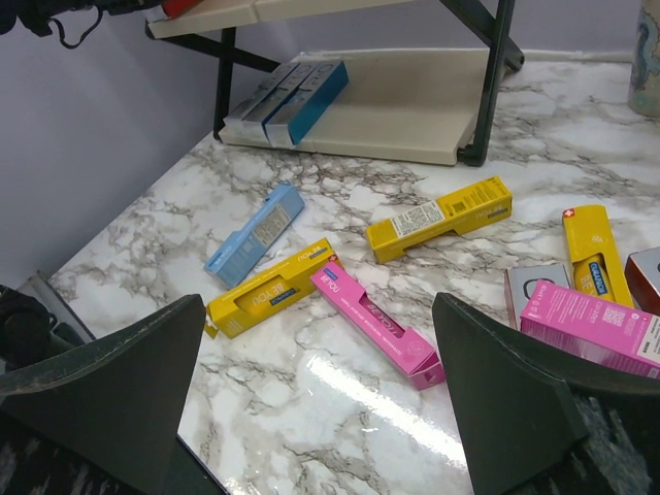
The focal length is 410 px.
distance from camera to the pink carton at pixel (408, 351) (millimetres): 352
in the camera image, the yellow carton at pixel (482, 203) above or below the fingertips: above
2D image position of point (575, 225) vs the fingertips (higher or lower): higher
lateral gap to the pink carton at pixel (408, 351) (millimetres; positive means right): 73
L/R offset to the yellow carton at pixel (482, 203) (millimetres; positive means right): 167
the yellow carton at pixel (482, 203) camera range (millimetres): 431
